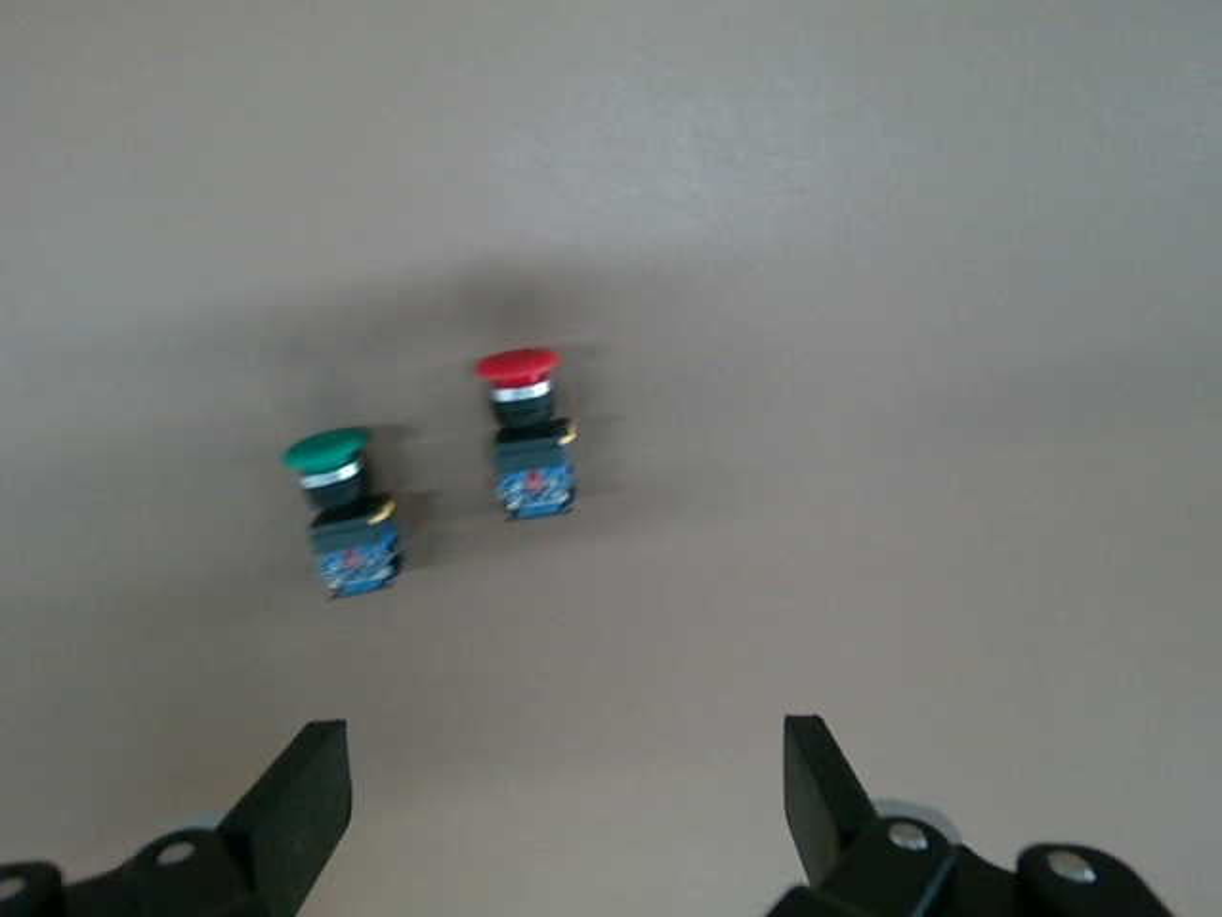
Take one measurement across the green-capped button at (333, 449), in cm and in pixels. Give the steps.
Real span ≈ 3.7 cm
Endpoints: (286, 463), (365, 441)
Span in the image = sqrt((365 - 286)^2 + (463 - 441)^2) = 82 px
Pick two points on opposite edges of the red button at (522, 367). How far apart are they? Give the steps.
Real span ≈ 3.7 cm
Endpoints: (478, 373), (556, 364)
Span in the image = sqrt((556 - 478)^2 + (373 - 364)^2) = 79 px
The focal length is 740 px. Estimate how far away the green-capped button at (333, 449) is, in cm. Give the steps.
Distance from the camera = focal length * real span / span in the image = 740 * 3.7 / 82 = 33.4 cm
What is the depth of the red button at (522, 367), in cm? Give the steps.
Distance from the camera = focal length * real span / span in the image = 740 * 3.7 / 79 = 34.7 cm
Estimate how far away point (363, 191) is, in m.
0.340
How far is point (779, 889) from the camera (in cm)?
48.1
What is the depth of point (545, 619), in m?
0.413
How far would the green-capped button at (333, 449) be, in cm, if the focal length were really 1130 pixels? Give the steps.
Distance from the camera = focal length * real span / span in the image = 1130 * 3.7 / 82 = 51.0 cm
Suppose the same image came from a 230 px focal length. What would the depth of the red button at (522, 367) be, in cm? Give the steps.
Distance from the camera = focal length * real span / span in the image = 230 * 3.7 / 79 = 10.8 cm
